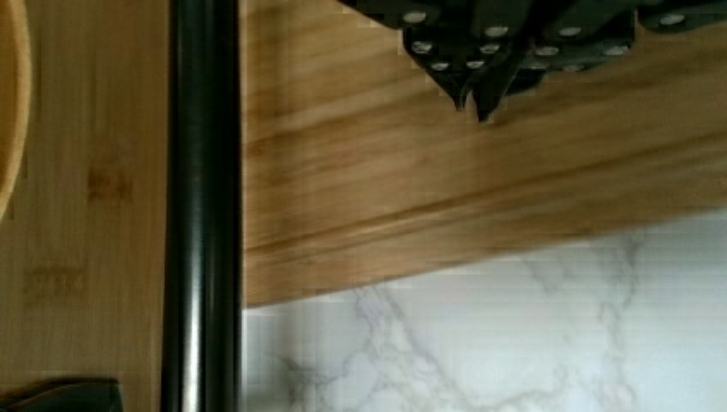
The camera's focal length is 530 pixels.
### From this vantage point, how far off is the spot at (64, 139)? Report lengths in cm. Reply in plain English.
The spot at (64, 139) sits 17.5 centimeters from the camera.

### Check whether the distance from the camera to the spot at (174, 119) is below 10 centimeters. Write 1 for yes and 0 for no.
0

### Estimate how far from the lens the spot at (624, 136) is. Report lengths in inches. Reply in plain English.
The spot at (624, 136) is at a depth of 7.9 inches.

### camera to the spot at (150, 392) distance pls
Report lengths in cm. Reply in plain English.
The camera is separated from the spot at (150, 392) by 20.4 centimeters.

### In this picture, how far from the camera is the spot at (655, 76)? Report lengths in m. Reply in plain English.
The spot at (655, 76) appears at a camera distance of 0.199 meters.

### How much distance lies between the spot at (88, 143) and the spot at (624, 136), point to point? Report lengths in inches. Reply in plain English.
The straight-line distance between the spot at (88, 143) and the spot at (624, 136) is 7.7 inches.

